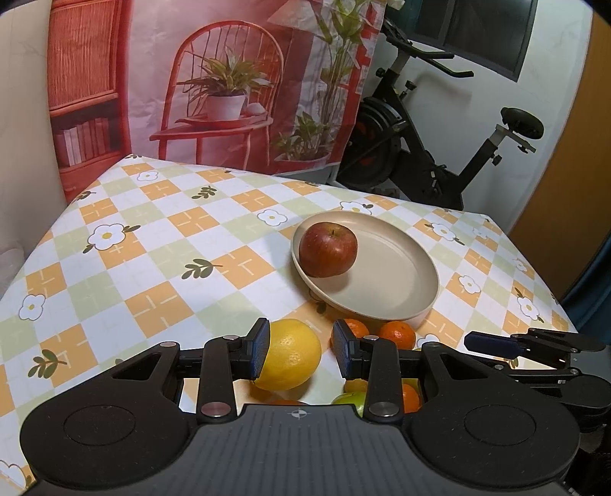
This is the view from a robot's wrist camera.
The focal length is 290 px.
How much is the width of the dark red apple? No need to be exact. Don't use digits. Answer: six centimetres
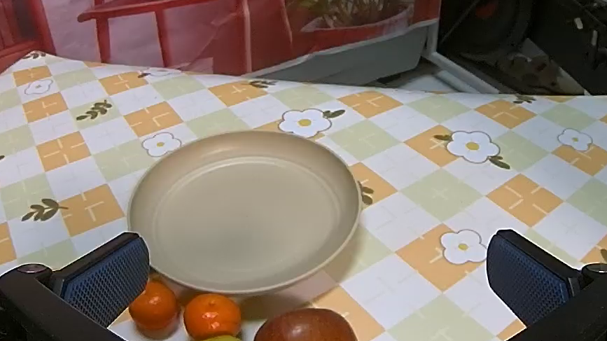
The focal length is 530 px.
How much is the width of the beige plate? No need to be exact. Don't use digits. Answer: nineteen centimetres
